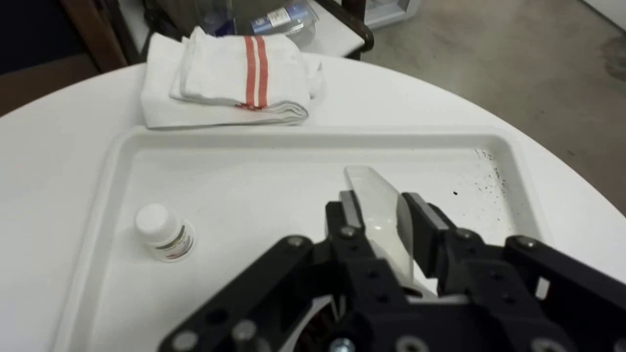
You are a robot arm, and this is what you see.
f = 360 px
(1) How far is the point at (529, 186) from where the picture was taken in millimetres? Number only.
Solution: 383
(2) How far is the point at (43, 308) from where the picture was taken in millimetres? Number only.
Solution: 333
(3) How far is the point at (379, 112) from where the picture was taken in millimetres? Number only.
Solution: 472
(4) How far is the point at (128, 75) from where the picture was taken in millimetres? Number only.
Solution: 487
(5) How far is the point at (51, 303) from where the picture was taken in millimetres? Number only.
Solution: 335
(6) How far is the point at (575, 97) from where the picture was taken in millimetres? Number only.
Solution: 1628
